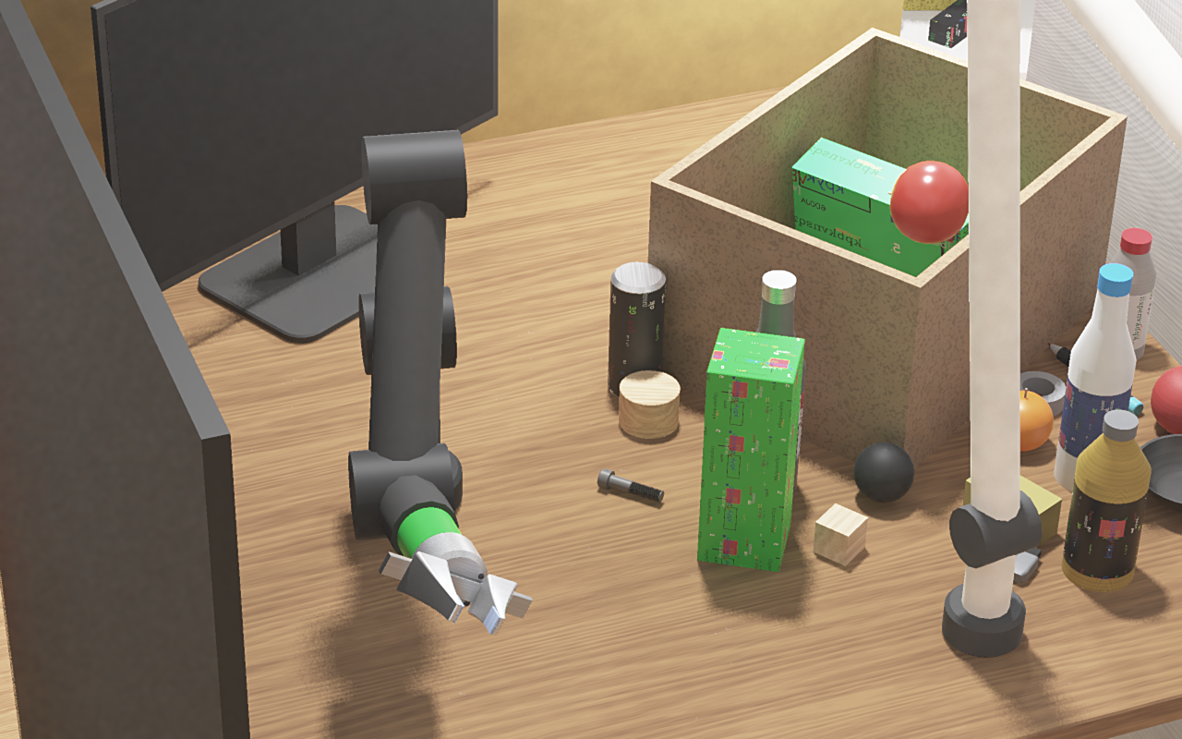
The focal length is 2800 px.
How far are the cylinder at column 649, row 405 and the monitor at column 276, row 135 from each other?
Approximately 0.47 m

The block at column 840, row 534 — depth?
Approximately 2.54 m

How far is the point at column 1124, row 551 from where the picture was taken?
Approximately 2.51 m

